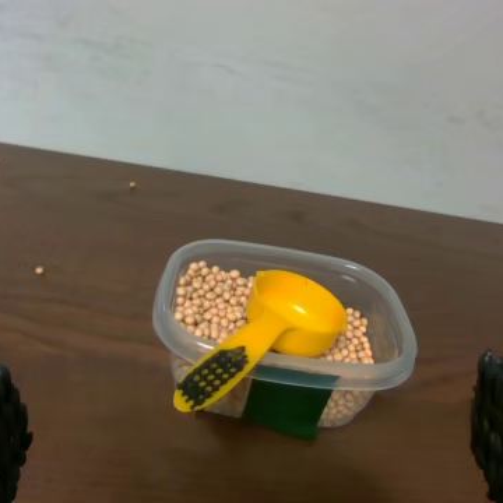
In gripper-forward terms, how far away is the container near column 363, row 292 from the tips, in mm?
about 213 mm
In a straight line, how far is the yellow scoop near column 299, row 306 from the fingertips, in mm?
about 210 mm
Is the gripper to the left of the container near column 363, row 292 in the image? True or false?
true
